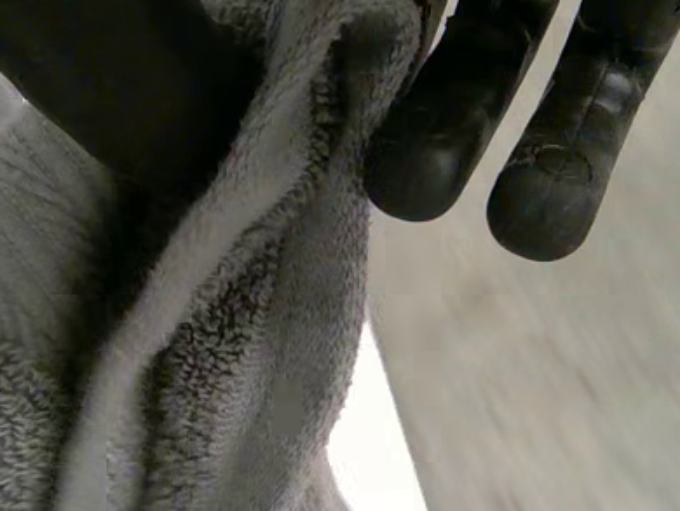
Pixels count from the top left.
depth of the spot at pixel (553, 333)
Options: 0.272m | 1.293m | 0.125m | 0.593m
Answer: 0.593m
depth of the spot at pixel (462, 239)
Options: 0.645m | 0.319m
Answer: 0.645m
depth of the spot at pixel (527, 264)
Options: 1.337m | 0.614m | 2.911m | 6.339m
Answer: 0.614m
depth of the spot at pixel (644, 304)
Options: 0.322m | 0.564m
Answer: 0.564m
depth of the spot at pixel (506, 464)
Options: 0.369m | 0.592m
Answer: 0.592m
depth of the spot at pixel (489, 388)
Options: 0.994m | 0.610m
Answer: 0.610m
